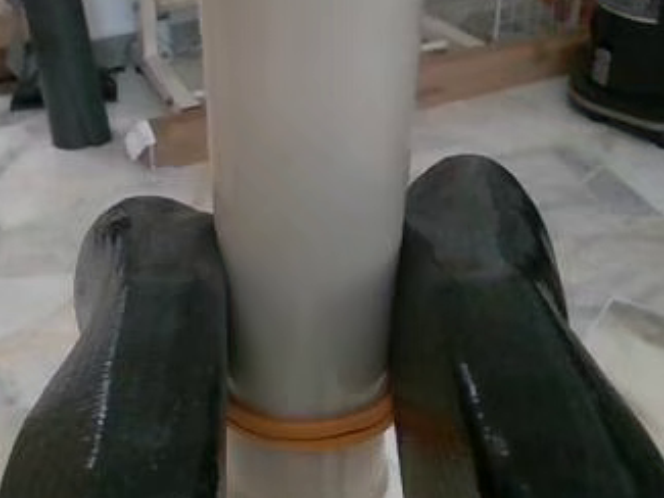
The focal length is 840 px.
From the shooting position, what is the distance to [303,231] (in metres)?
0.08

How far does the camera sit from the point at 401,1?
7.5 centimetres

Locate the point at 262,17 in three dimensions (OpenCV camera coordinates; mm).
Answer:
(-6, -20, 70)

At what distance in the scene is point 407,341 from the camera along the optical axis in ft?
0.29

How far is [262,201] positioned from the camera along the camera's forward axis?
0.08 meters

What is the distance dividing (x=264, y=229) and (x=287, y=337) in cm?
1.2

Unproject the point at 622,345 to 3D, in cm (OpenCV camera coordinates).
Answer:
(41.2, 13.7, 125.5)

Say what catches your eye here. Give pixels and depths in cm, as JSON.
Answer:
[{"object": "broom handle", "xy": [299, 201], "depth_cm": 8.1}]

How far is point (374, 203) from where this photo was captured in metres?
0.09

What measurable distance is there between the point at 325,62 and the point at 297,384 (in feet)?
0.11

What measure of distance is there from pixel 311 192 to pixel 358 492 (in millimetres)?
51

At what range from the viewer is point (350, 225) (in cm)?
8.3

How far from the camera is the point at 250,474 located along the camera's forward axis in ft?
0.32

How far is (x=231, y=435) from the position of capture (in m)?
0.09
